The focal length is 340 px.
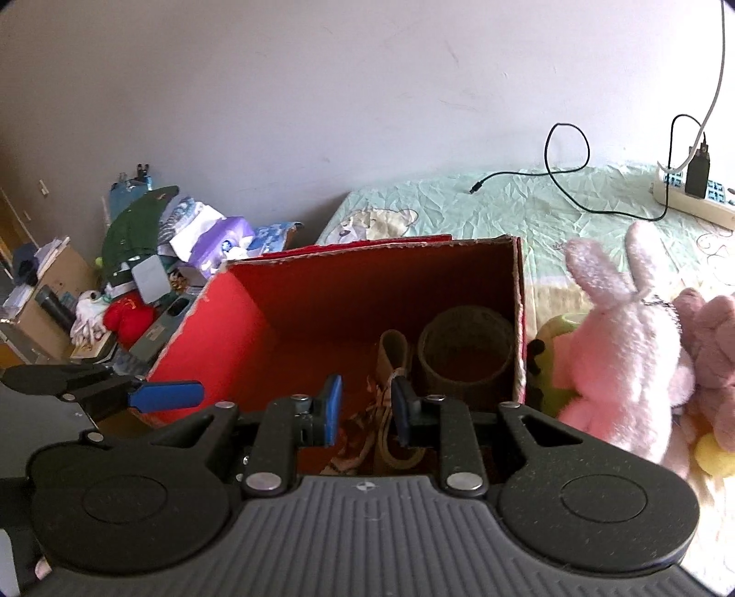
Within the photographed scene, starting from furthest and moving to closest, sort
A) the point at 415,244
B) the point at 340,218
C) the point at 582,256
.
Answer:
the point at 340,218 → the point at 415,244 → the point at 582,256

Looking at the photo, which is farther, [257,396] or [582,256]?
[257,396]

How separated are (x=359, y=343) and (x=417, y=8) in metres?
0.51

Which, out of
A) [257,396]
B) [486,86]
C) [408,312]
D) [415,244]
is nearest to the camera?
[415,244]

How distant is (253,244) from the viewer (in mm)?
668

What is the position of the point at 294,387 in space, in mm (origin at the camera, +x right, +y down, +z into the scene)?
(-76, 95, 360)

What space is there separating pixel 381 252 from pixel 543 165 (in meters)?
0.44

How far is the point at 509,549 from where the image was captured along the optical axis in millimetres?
38

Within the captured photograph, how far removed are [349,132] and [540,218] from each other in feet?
1.24

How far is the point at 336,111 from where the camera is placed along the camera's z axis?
22.08 inches

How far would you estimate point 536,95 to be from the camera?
428 millimetres

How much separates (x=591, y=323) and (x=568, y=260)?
3.9 cm

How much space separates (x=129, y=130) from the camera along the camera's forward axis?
0.69 m

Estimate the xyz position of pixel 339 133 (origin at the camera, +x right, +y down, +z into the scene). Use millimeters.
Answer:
(-46, -317, 593)

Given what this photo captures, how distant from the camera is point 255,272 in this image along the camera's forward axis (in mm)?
336

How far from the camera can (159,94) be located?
59.8 cm

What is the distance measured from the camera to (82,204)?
3.266 feet

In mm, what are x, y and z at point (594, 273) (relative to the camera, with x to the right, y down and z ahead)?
(127, -15, 157)

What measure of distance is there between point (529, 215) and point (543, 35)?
0.30 metres

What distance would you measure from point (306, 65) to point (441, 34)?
0.24m

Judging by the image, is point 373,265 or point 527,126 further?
point 527,126

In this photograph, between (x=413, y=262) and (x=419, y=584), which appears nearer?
(x=419, y=584)

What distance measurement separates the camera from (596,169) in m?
0.46
